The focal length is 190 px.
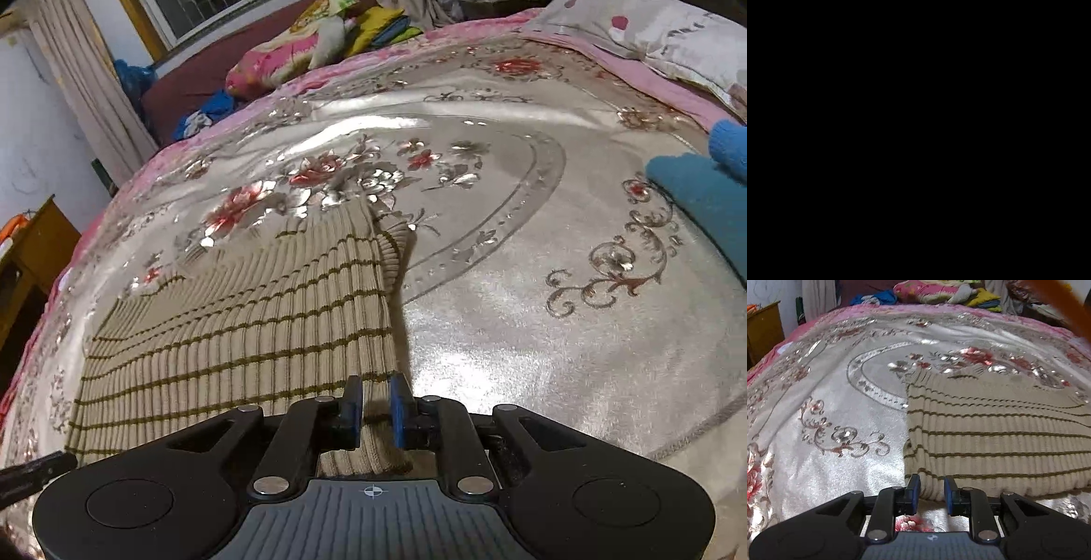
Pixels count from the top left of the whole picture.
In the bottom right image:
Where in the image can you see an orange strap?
(1082,325)

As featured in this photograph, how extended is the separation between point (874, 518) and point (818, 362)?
1.611 ft

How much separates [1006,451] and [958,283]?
178.3cm

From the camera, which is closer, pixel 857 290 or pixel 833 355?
pixel 833 355

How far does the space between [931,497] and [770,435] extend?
0.291m

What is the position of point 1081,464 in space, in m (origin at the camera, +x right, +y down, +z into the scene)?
(0.226, 0.058, 0.185)

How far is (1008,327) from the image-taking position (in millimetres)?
709

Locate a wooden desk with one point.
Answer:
(756, 328)

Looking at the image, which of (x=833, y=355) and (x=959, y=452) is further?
(x=833, y=355)

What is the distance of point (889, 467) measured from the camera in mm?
208

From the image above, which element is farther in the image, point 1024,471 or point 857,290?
point 857,290

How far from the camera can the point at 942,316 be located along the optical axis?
2.459 feet

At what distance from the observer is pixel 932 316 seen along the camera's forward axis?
28.88 inches

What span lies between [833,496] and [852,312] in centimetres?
106.8

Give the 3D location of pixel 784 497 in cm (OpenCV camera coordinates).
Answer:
(-17.6, 9.4, 18.2)

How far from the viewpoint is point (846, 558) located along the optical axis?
43 millimetres

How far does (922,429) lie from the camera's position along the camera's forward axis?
0.226 metres

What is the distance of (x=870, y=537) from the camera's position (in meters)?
0.055

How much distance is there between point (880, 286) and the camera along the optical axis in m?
1.630
